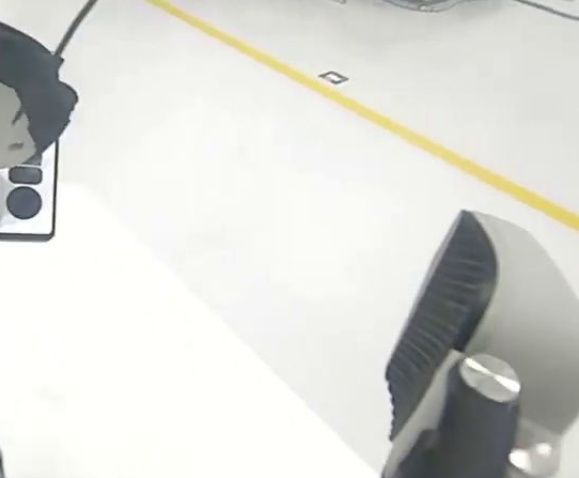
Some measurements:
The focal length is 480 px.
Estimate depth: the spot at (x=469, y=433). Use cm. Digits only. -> 7.2
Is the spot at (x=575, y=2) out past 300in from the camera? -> nope
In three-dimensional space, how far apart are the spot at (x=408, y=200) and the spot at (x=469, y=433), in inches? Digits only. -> 75.2
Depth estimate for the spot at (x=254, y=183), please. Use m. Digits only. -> 1.827
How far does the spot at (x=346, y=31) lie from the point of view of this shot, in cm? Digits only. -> 311.8
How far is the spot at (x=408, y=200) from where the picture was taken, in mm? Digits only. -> 1930
